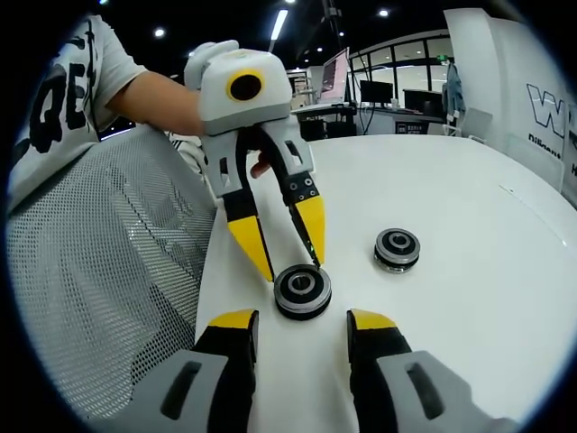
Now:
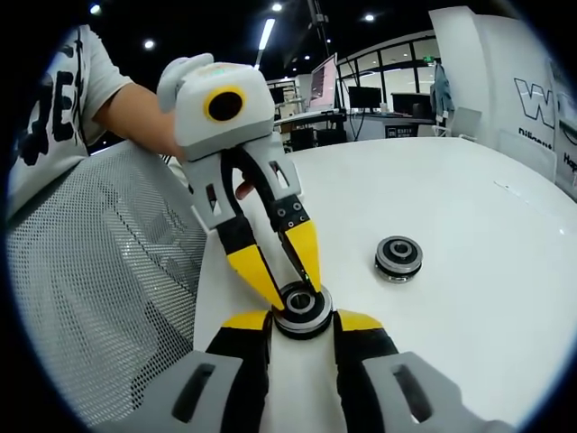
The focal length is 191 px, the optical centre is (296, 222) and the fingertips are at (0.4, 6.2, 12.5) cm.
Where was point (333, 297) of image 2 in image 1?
[331, 281]
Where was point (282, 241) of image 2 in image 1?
[292, 213]
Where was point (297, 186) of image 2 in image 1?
[310, 164]
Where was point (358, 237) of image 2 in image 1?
[360, 226]
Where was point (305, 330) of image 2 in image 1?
[304, 310]
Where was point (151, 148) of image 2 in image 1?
[168, 128]
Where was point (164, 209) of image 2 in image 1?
[172, 194]
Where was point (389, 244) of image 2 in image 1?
[388, 236]
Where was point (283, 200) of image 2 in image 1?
[296, 176]
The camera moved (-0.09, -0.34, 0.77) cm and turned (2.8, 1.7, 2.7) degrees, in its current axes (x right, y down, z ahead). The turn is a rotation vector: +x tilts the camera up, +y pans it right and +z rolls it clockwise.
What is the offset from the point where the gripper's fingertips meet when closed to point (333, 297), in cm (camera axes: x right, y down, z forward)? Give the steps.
In image 1: (331, 281)
Lens distortion: small
Corrected for the turn = (331, 281) rotated by (-2.8, -1.7, -2.7) degrees = (329, 289)
Disparity in y = 289 - 297 = -8 px, too small to triangulate
Estimated depth: about 14.0 cm
Right of the camera: about 2.9 cm
Down from the camera: about 5.9 cm
From the fingertips = (right, down, depth) - fingertips = (2.9, 5.9, 14.0) - (0.4, 6.2, 12.5) = (2.5, -0.3, 1.5) cm
Between the fingers? maybe
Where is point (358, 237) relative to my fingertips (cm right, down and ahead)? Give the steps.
In image 1: (360, 226)
Lens distortion: small
Corrected for the turn = (360, 226) rotated by (-2.8, -1.7, -2.7) degrees = (354, 232)
Disparity in y = 232 - 237 = -5 px, too small to triangulate
Estimated depth: about 19.5 cm
Right of the camera: about 6.6 cm
Down from the camera: about 1.7 cm
From the fingertips = (right, down, depth) - fingertips = (6.6, 1.7, 19.5) - (0.4, 6.2, 12.5) = (6.2, -4.5, 7.0) cm
Between the fingers? no
